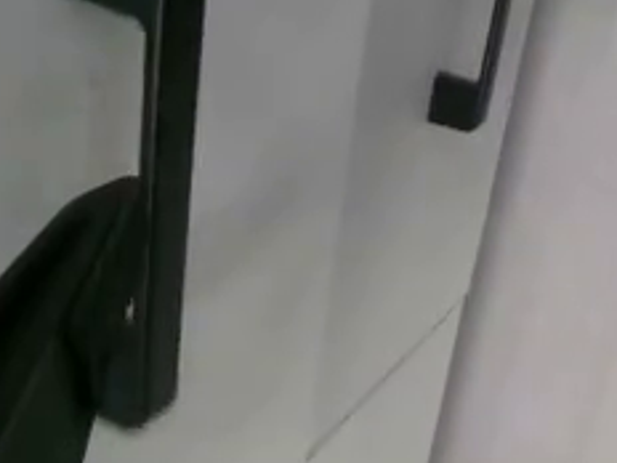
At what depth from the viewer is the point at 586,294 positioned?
48.9 cm

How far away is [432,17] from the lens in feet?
1.023

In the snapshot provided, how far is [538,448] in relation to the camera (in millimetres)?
553

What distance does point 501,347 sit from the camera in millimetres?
517

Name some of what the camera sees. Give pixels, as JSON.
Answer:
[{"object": "bar handle", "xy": [150, 123]}]
